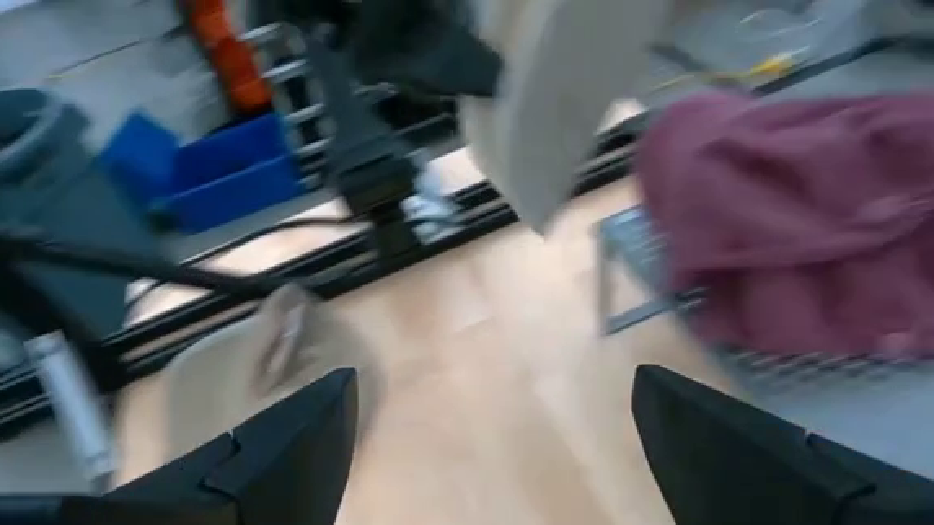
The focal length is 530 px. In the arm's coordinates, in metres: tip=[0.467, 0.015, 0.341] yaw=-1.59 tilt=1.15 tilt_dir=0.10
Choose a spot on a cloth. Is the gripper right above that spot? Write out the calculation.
Cloth: at (804, 189)
Where the gripper would land: below the image
Offset right in the image ~ 0.166 m
Offset up in the image ~ 0.186 m
Image right, in the arm's axes = (cos(yaw), sin(yaw)) = (cos(-1.59), sin(-1.59)) = (-0.019, -1.000)
Image up, in the arm's axes = (-sin(yaw), cos(yaw)) = (1.000, -0.019)
Move = offset right * image right + offset up * image up = 0.166 * (-0.019, -1.000) + 0.186 * (1.000, -0.019) = (0.183, -0.170) m
Goal = tip + move = (0.467, 0.015) + (0.183, -0.170) = (0.650, -0.155) m
Length of the move = sqrt(0.183**2 + (-0.170)**2) = 0.250 m
Lined up (within 0.02 m)? 0.250 >= 0.02, so no
